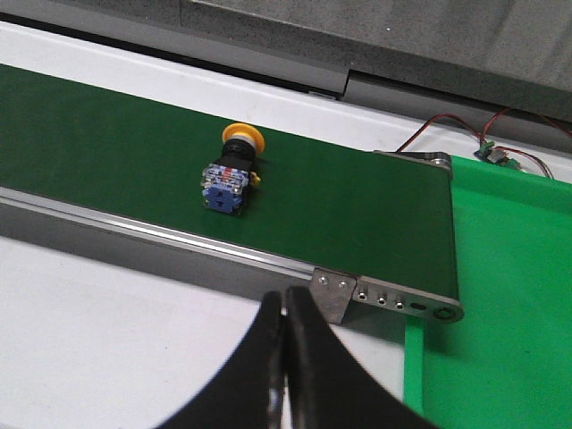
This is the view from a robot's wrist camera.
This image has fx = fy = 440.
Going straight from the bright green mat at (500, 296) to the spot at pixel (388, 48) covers 0.303 meters.
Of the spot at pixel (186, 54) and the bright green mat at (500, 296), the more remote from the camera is the spot at pixel (186, 54).
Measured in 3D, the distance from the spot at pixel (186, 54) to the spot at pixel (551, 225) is 0.495 meters.
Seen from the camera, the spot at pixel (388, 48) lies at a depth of 0.526 meters.
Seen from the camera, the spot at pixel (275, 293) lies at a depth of 0.108 meters.
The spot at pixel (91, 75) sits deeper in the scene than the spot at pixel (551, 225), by 0.085 meters.
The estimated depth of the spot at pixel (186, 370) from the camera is 0.336 meters.
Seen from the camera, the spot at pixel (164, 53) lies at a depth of 0.612 meters.
